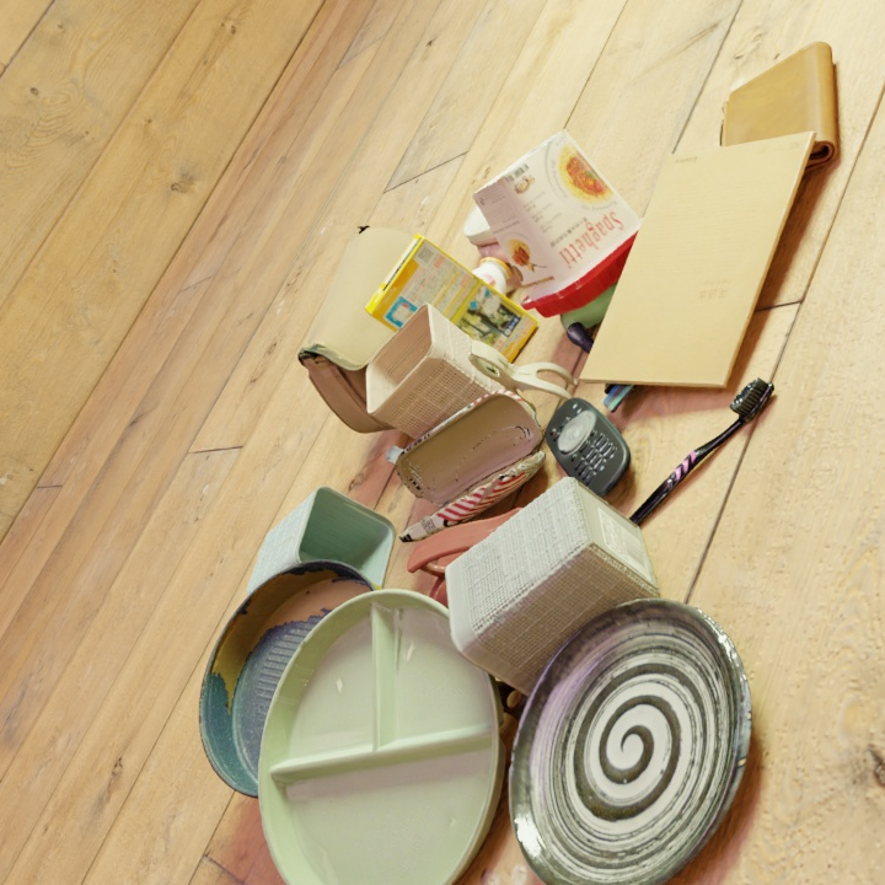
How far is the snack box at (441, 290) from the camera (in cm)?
104.9
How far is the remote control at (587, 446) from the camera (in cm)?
86.4
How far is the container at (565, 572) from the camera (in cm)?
75.0
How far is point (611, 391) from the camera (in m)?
0.911
